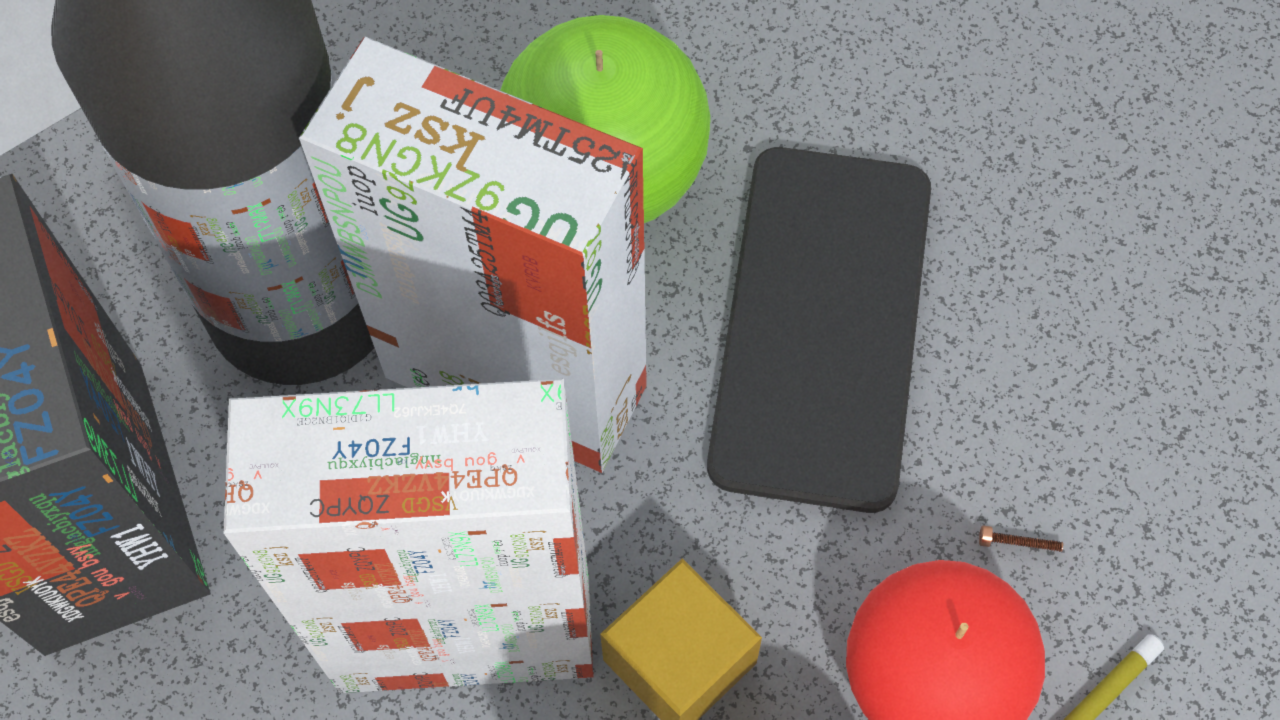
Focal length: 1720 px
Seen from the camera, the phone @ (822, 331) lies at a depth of 65.8 cm.
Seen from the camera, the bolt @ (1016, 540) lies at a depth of 62.7 cm.
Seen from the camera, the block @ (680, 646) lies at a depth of 57.8 cm.
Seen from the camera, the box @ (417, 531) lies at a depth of 45.6 cm.
